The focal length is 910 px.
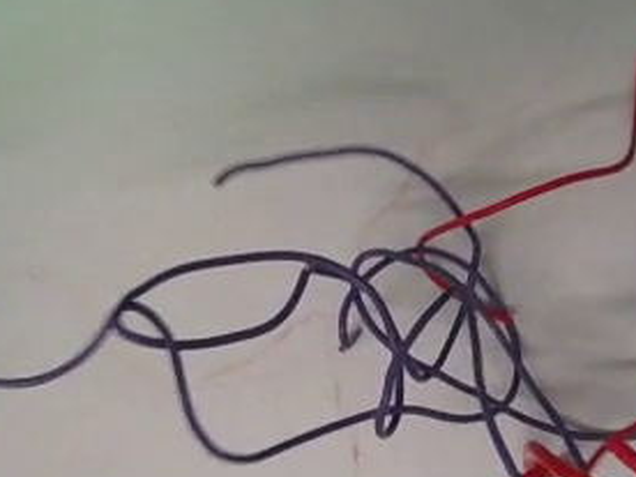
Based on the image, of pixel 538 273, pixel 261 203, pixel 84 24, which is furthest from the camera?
pixel 84 24

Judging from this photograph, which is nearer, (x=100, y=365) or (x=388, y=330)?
(x=388, y=330)

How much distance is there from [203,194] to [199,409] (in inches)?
2.20

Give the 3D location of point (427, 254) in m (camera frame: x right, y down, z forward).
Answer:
(0.026, 0.004, 0.214)

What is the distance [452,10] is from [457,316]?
72 mm

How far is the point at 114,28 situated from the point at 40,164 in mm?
44

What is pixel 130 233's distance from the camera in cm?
24.7

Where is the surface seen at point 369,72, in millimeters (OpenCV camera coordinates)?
(13, -40, 220)

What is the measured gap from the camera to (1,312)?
265 mm

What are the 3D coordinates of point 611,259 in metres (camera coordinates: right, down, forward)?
(0.065, 0.005, 0.197)

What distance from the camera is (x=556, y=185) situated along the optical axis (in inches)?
7.94

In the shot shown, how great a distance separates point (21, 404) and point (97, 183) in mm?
68

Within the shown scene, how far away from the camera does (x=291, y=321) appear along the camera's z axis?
228 mm

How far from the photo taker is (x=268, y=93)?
0.231 meters

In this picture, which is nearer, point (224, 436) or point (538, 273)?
point (538, 273)

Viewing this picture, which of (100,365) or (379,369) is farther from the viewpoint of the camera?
(100,365)

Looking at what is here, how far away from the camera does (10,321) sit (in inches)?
10.38

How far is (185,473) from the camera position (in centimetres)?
24.0

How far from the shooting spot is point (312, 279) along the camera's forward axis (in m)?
0.226

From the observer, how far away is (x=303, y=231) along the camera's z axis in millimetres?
227

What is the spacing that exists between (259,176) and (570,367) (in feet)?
0.295

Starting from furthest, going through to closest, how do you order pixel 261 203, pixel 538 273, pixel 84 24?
pixel 84 24
pixel 261 203
pixel 538 273

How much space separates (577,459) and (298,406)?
2.73 inches
